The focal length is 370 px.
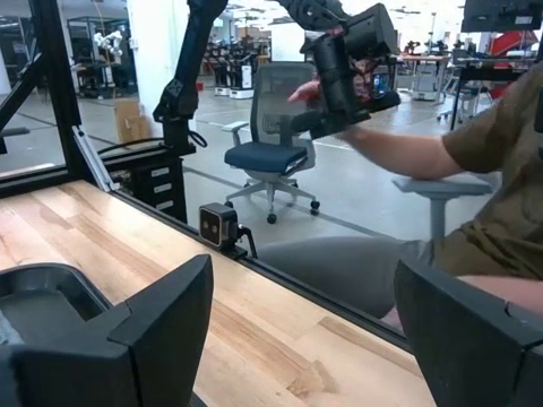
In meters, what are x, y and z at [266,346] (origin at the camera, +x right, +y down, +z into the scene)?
(-0.004, 0.124, 0.316)

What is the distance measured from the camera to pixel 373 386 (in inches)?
10.91

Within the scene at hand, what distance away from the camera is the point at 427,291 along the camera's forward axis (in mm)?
86

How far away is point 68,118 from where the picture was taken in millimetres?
707

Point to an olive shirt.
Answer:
(539, 170)

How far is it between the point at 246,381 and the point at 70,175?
2.034 feet

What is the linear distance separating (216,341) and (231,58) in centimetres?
430.2

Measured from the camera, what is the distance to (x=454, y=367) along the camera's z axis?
77 millimetres

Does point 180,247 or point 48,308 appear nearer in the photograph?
point 48,308

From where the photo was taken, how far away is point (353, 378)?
28.5 cm

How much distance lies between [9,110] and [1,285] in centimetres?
41.2

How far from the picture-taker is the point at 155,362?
6.7cm

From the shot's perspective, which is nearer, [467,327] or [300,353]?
[467,327]

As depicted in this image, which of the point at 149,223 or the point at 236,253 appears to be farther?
the point at 149,223

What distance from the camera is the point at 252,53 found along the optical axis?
4157mm

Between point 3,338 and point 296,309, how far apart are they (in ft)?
0.85

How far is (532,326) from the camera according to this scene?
0.06 meters

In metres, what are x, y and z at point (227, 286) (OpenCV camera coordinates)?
(-0.048, 0.091, 0.401)
